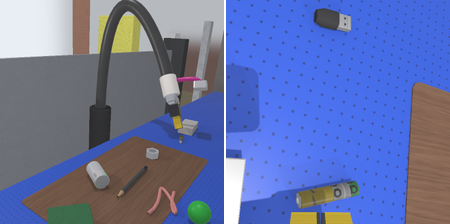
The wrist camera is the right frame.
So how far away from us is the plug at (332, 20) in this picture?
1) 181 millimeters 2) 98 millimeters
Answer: 1
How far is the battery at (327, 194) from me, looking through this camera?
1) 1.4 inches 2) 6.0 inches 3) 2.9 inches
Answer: 2
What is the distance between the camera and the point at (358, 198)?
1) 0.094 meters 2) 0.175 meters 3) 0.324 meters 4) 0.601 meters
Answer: 2
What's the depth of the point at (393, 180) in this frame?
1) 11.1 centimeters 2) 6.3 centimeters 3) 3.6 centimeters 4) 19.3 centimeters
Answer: 4
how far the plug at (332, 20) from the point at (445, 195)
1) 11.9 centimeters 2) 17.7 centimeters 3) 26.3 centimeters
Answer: 2
